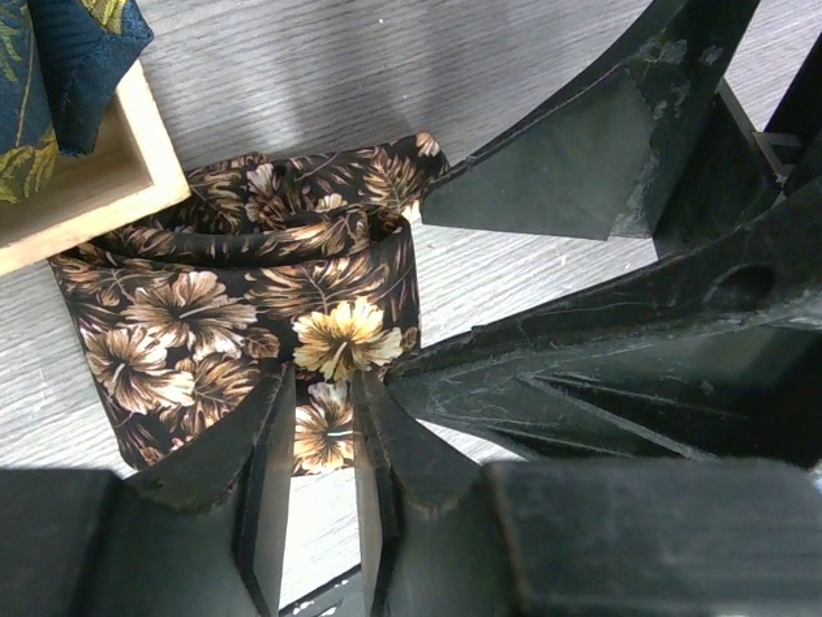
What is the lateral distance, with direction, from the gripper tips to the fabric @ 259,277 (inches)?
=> It's 0.6 in left.
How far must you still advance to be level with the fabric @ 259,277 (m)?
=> About 0.009 m.
